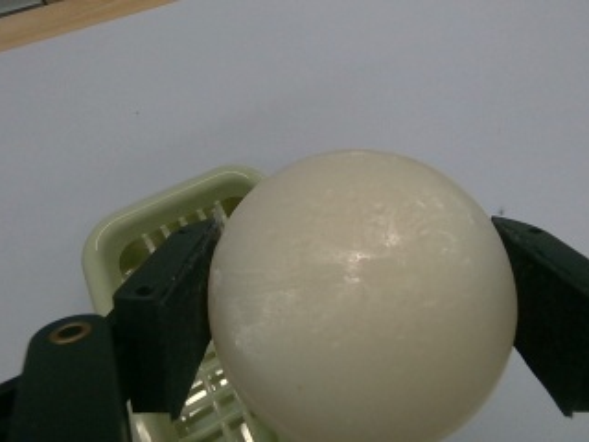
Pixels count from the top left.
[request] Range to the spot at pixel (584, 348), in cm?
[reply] 6.6 cm
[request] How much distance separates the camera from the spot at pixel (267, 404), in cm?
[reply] 7.2 cm
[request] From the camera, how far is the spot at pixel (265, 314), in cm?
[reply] 7.4 cm
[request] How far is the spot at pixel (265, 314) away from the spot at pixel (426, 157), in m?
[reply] 0.174 m
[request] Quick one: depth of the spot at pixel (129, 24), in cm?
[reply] 27.9 cm
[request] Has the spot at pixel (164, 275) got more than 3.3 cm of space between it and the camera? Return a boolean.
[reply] true
